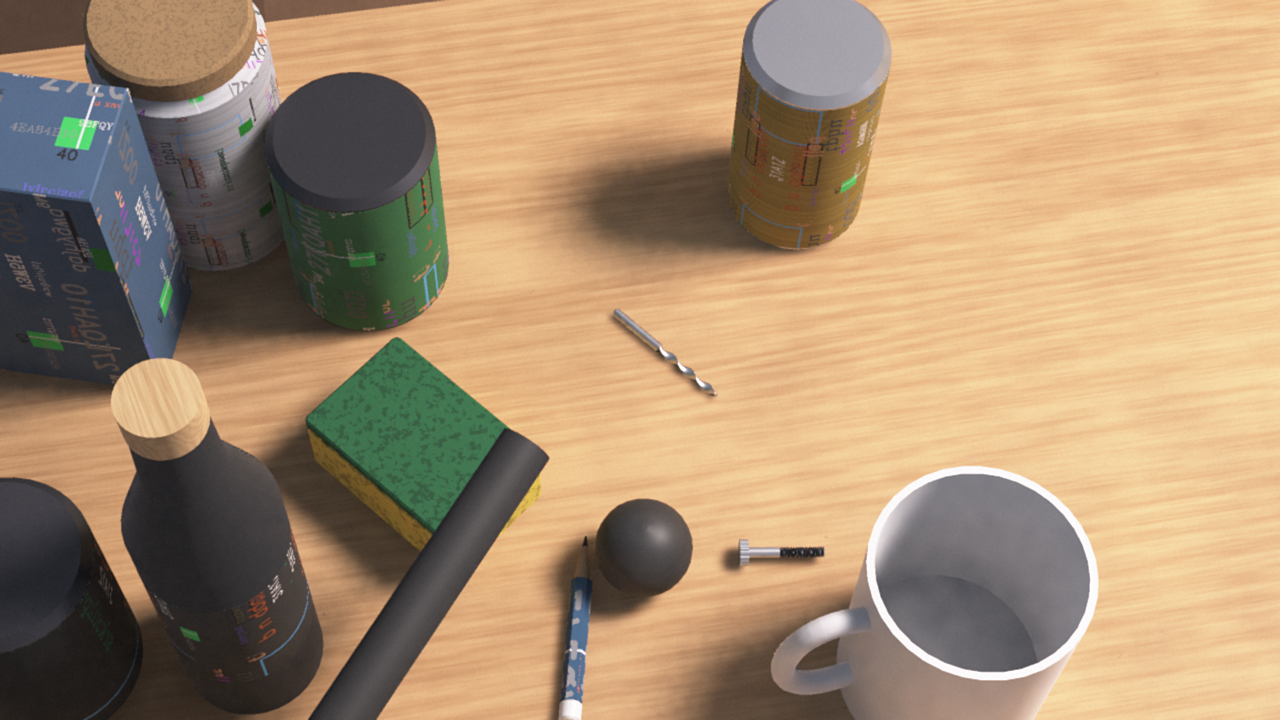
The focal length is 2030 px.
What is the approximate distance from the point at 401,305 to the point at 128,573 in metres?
0.172

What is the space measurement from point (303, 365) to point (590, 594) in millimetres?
178

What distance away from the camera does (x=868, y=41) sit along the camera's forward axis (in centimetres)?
89.6

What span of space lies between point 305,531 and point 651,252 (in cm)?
21.5

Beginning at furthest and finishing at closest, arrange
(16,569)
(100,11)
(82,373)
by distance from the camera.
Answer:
1. (82,373)
2. (100,11)
3. (16,569)

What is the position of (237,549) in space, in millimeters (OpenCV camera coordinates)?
(-146, 69, 740)

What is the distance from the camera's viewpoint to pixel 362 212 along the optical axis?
866 mm

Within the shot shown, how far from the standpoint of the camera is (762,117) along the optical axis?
2.965 ft

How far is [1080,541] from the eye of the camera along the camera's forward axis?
798 mm

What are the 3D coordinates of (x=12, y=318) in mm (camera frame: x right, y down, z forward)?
(-277, -18, 896)

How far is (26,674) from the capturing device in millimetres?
787

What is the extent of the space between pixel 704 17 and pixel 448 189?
0.551ft

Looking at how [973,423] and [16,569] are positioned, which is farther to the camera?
[973,423]

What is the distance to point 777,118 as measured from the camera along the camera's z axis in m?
0.896

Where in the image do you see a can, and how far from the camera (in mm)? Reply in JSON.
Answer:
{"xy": [806, 119], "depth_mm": 889}

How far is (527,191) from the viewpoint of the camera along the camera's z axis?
99.9cm

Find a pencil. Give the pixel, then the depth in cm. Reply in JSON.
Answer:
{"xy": [576, 639], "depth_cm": 87.6}

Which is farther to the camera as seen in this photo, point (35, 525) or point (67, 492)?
point (67, 492)

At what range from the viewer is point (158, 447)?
677 mm
